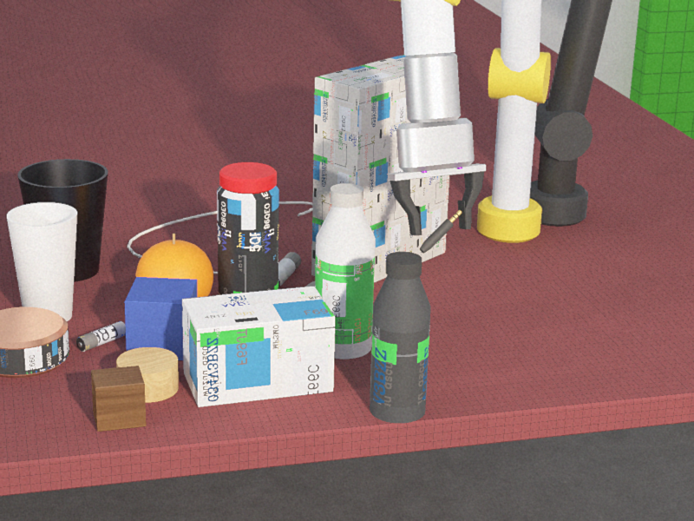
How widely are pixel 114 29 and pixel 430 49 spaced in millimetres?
1449

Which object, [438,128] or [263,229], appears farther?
[263,229]

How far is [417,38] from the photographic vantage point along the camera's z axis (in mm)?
1174

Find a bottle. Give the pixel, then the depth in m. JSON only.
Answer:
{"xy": [347, 270], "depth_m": 1.284}

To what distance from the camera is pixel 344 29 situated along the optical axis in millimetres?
2570

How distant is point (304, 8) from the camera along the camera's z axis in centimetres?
272.6

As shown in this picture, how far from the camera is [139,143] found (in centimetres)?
190.9

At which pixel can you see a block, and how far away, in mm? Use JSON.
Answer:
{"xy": [157, 313], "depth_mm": 1288}

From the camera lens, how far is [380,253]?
4.856 feet

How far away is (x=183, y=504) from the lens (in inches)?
97.53

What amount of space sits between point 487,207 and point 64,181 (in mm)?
472

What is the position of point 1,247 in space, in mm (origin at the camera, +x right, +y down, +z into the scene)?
(-379, -15, 1553)

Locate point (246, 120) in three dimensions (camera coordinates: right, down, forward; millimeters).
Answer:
(-143, -200, 2023)

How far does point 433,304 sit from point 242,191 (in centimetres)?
23.3

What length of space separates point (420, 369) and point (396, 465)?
145.5 cm

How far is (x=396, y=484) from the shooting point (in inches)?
100.78

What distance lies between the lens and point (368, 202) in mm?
1441

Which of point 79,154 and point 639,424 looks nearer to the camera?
point 639,424

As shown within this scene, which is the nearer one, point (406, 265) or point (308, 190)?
point (406, 265)
